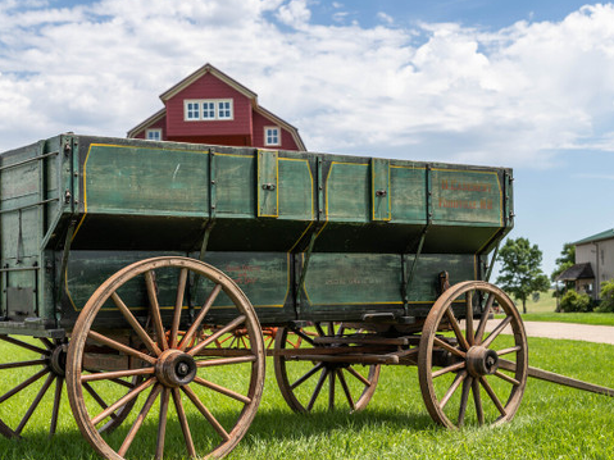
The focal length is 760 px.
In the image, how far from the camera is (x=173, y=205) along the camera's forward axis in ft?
20.3

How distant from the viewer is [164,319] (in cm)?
647

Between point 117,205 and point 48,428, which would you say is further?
point 48,428

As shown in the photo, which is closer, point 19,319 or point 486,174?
point 19,319

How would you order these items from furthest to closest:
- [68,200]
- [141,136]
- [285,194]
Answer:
1. [141,136]
2. [285,194]
3. [68,200]

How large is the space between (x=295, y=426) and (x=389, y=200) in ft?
7.97

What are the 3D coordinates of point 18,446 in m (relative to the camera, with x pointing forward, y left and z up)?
(6.67, 2.56, -1.92)

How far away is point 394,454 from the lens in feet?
20.5

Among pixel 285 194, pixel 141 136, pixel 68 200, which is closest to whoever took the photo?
pixel 68 200

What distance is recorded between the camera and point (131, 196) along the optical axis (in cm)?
604

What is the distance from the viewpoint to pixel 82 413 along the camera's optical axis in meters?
5.32

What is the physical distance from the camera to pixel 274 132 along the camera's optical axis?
33.1 meters

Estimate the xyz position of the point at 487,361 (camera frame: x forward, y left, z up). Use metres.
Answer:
(7.64, -1.82, -1.33)

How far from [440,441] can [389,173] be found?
2579mm

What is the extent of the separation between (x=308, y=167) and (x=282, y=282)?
1099 millimetres

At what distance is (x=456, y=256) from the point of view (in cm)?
845

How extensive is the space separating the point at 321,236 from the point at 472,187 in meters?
1.97

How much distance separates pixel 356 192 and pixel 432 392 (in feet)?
6.57

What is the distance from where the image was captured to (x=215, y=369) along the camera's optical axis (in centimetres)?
1434

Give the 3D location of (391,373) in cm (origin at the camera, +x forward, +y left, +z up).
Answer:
(1284, -144, -244)

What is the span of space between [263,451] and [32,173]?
9.91ft

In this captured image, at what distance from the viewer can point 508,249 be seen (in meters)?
62.0
